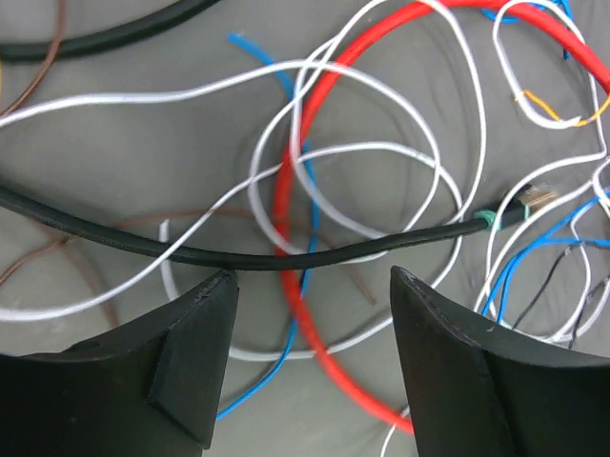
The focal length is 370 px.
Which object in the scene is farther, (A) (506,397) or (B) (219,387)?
(B) (219,387)

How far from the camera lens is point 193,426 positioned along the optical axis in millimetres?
98

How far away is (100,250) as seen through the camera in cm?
13.7

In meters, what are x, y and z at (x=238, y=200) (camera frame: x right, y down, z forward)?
(-0.028, -0.011, 0.148)

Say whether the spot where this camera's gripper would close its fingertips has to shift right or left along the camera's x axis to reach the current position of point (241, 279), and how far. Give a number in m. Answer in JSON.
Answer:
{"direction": "left", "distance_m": 0.029}

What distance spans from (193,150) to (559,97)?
17.8 cm

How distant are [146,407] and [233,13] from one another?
13.4cm

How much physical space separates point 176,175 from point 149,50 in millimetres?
45

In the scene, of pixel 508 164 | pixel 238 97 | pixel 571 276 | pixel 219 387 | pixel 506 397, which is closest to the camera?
pixel 506 397

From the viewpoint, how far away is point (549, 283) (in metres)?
0.197

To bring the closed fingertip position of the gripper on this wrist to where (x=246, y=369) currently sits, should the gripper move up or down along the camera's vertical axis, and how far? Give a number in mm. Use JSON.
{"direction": "down", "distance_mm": 41}

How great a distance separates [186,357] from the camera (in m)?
0.092

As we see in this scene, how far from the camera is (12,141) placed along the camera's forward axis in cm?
12.5

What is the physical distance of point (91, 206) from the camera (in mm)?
134

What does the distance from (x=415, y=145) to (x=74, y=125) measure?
13.5 centimetres

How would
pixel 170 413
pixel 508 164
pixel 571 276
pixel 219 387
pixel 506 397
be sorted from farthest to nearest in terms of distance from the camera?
pixel 571 276 > pixel 508 164 > pixel 219 387 > pixel 170 413 > pixel 506 397

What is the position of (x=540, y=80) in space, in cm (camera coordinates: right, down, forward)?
(11.3, -7.3, 18.0)

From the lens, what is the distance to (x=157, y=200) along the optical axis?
5.53 inches

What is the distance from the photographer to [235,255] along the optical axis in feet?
0.480

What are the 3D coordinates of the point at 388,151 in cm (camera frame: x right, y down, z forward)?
(3.4, -3.4, 16.3)

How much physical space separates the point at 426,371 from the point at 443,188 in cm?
9.7

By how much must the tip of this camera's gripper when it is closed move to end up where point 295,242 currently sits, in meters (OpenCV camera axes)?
(-0.007, -0.014, 0.007)

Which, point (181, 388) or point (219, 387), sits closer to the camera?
point (181, 388)

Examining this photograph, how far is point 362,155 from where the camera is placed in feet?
0.524

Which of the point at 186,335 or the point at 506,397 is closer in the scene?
the point at 506,397

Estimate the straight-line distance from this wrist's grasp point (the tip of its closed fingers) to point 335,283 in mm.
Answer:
19

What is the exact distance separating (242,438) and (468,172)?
0.159 meters
